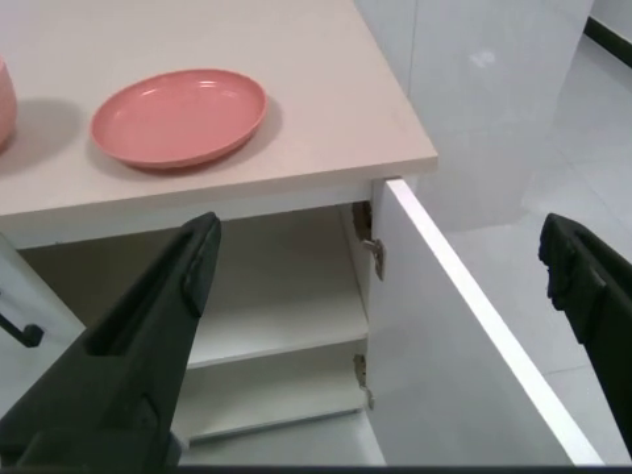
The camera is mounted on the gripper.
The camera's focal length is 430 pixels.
Out of the cabinet door near 487,342 and the plate near 181,116, the one further from the camera is the plate.
The segment joining the plate near 181,116 and the cabinet door near 487,342 has a length of 0.374 m.
Measured from the camera, point 242,307 is 0.722 m away.
In this image, the depth of point 281,162 is roughly 0.395 m.
